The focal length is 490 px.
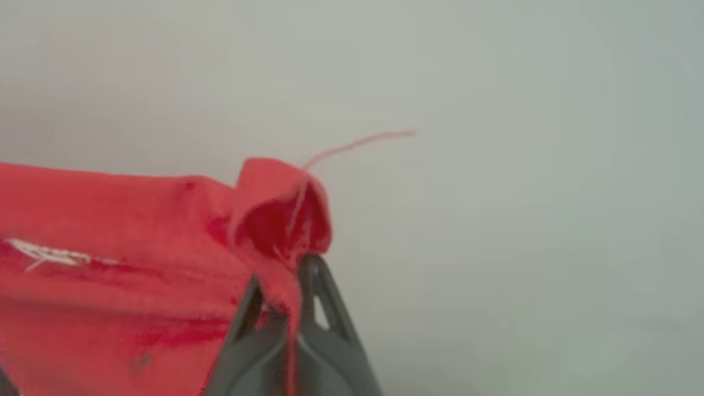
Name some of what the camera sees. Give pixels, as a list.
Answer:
- lifted garment [71,283]

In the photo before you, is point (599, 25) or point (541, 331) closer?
point (599, 25)

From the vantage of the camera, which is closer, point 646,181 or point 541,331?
point 646,181

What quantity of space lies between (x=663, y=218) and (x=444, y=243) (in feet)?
0.362

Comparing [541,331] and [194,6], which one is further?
[541,331]

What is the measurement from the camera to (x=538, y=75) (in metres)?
0.235

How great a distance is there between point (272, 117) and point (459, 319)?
0.590 ft

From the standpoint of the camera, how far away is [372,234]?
0.964 ft

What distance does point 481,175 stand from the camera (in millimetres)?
266

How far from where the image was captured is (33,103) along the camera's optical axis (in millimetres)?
266

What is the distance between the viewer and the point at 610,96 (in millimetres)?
238

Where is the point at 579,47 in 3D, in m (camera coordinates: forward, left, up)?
(0.228, -0.097, 0.065)

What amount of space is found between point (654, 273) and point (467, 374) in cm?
13.8

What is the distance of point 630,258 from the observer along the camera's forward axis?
0.286m

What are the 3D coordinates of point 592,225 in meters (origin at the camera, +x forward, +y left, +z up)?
(0.276, -0.127, -0.015)

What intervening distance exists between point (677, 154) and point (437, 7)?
13.5 centimetres

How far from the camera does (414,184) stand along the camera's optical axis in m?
0.272

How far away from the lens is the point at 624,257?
285 mm
